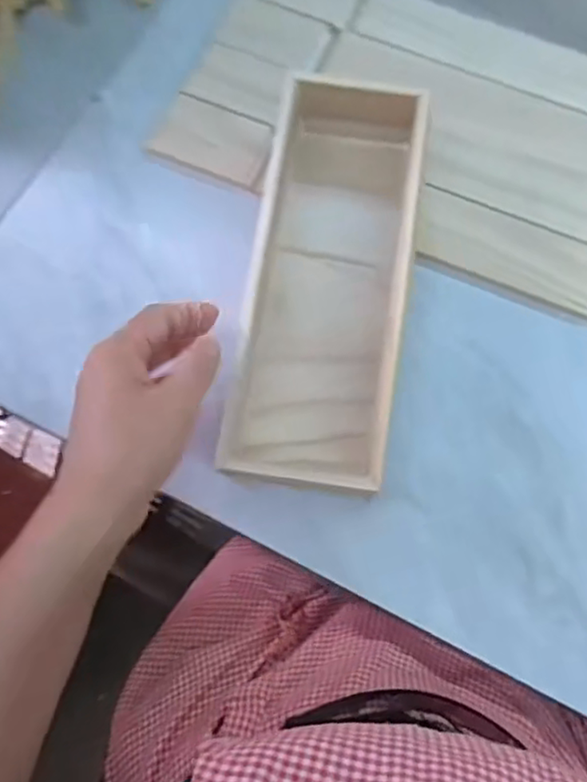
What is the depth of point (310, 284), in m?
0.40
